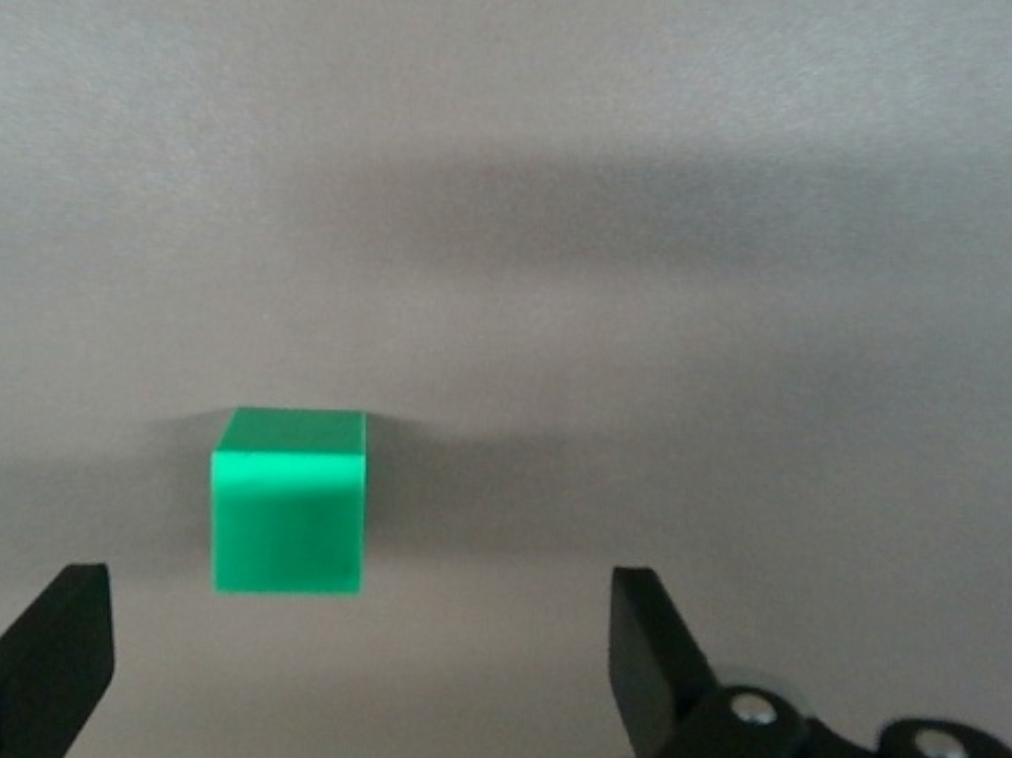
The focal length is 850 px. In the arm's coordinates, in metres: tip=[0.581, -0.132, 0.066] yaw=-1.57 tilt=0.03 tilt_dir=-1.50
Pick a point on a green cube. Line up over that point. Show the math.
Green cube: pixel (290, 500)
Spot straight below the gripper: (366, 569)
Gap right in the picture ~ -0.017 m
Gap up in the picture ~ 0.016 m
Picture right, in the arm's axes = (cos(yaw), sin(yaw)) = (cos(-1.57), sin(-1.57)) = (0.001, -1.000)
Picture up, in the arm's axes = (-sin(yaw), cos(yaw)) = (1.000, 0.001)
Move = gap right * picture right + gap up * picture up = -0.017 * (0.001, -1.000) + 0.016 * (1.000, 0.001) = (0.016, 0.017) m
Target = tip + move = (0.581, -0.132) + (0.016, 0.017) = (0.597, -0.115) m
Distance to move = sqrt(0.016**2 + 0.017**2) = 0.023 m
Lined up to begin with (within 0.02 m)? 0.023 >= 0.02, so no
